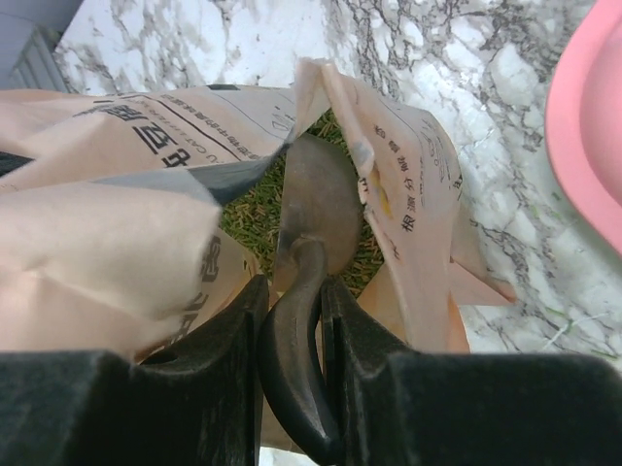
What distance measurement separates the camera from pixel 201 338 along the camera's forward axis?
0.086 m

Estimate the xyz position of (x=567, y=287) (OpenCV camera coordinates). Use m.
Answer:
(0.156, 0.033, 0.232)

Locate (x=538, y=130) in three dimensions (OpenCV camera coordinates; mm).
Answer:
(139, -64, 233)

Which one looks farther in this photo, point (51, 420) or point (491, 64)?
point (491, 64)

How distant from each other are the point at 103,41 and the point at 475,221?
44.0 cm

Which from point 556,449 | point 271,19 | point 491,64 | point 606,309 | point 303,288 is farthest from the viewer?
point 271,19

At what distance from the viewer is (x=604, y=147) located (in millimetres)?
144

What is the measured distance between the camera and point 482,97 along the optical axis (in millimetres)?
247

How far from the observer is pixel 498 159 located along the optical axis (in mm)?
245

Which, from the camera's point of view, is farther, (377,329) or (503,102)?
(503,102)

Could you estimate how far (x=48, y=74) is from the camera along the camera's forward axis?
486 millimetres

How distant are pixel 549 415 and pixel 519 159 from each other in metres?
0.243

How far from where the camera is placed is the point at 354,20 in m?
0.285

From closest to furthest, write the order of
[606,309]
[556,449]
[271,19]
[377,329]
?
[556,449] → [377,329] → [606,309] → [271,19]

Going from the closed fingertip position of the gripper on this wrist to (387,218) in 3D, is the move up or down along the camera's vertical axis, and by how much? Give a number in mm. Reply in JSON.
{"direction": "up", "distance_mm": 24}

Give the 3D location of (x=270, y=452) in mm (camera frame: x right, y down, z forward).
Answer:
(-39, 203, 352)

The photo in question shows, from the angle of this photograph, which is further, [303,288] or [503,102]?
[503,102]

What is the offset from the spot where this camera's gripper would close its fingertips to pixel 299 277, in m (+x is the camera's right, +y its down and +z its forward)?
(0.002, -0.003, -0.015)

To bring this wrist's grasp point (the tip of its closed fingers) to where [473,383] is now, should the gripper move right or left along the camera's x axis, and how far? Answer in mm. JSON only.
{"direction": "right", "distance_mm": 21}

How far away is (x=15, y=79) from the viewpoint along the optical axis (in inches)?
20.53

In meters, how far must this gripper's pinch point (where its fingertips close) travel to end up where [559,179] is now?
0.120

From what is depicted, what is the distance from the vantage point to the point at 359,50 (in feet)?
0.933

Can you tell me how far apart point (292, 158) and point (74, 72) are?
0.438 m

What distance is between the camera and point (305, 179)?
164 mm

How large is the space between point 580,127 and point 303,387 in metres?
0.151

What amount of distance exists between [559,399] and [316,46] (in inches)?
12.39

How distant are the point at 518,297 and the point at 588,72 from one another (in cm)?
14.3
